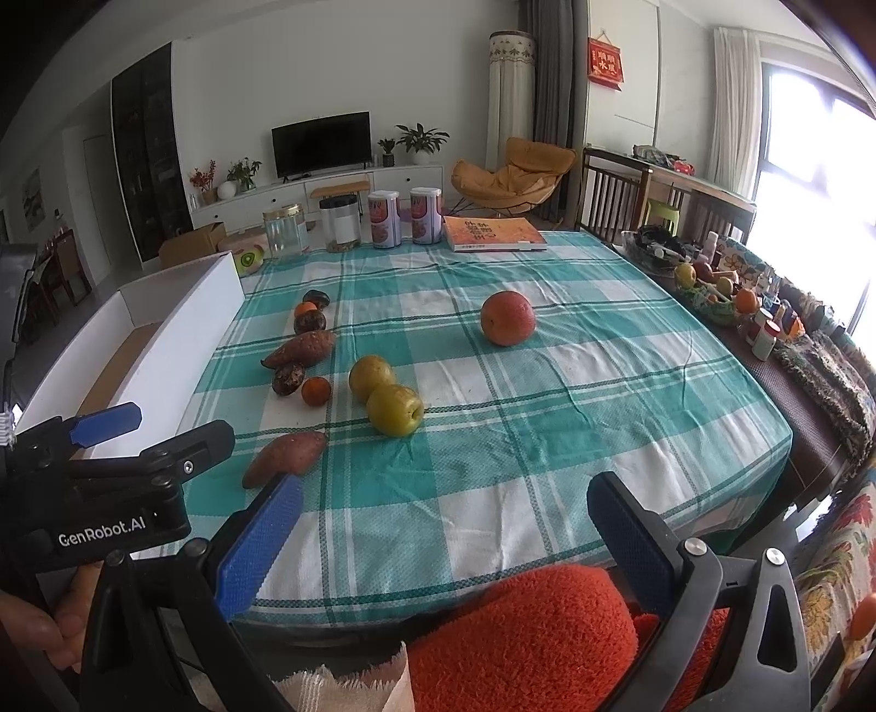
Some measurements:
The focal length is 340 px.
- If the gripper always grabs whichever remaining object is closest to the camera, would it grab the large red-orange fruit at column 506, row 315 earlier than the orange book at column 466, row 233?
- yes
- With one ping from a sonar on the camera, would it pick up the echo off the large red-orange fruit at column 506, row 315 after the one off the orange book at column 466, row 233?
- no
